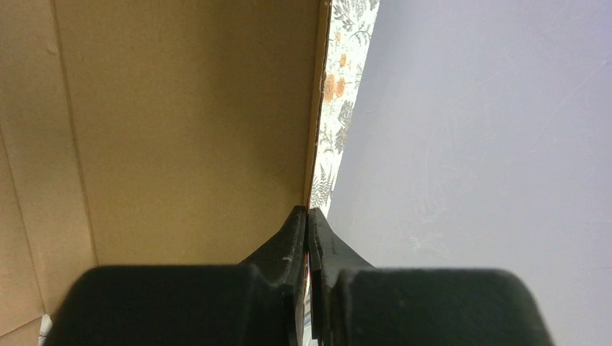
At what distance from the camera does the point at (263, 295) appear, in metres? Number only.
0.040

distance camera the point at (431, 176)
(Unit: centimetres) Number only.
53.8

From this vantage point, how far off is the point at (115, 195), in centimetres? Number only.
18.1

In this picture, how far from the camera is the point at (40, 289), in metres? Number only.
0.175

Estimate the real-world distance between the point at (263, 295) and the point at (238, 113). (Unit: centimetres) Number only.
12.5

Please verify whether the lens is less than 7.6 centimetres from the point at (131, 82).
Nope.

